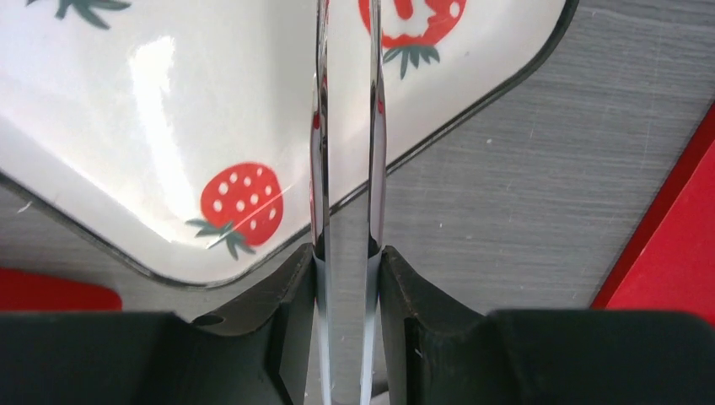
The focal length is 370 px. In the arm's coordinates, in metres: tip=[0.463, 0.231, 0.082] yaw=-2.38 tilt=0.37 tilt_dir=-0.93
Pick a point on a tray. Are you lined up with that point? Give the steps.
Tray: at (157, 97)
Spot straight below the gripper: (342, 189)
Gap right in the image ~ -0.088 m
Gap up in the image ~ 0.051 m
Image right, in the arm's axes = (cos(yaw), sin(yaw)) = (cos(-2.38), sin(-2.38)) = (-0.724, -0.690)
Image up, in the arm's axes = (-sin(yaw), cos(yaw)) = (0.690, -0.724)
Move = gap right * image right + gap up * image up = -0.088 * (-0.724, -0.690) + 0.051 * (0.690, -0.724) = (0.099, 0.024) m
Goal = tip + move = (0.463, 0.231) + (0.099, 0.024) = (0.562, 0.255) m
Distance to move = sqrt(0.099**2 + 0.024**2) = 0.102 m
Lined up (within 0.02 m)? 0.102 >= 0.02, so no
